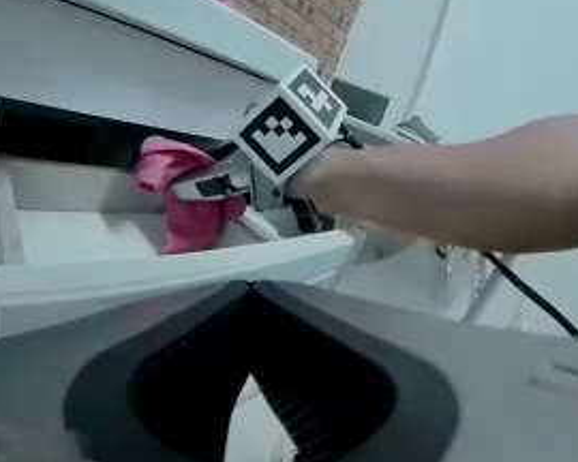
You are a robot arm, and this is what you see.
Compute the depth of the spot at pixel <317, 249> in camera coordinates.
256 millimeters.
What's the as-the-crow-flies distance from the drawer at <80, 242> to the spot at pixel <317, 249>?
237 millimeters.
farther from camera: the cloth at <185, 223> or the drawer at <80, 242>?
The cloth.
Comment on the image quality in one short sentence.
The image is soft and somewhat blurry, with a cool, bluish tint.
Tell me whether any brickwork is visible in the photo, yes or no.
Yes, near the top.
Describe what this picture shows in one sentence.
A person's arm reaches in from the right with a hand-held gripper bearing black-and-white markers, holding a pink cloth over an open white drawer, while the dark jaws of another gripper fill the foreground.
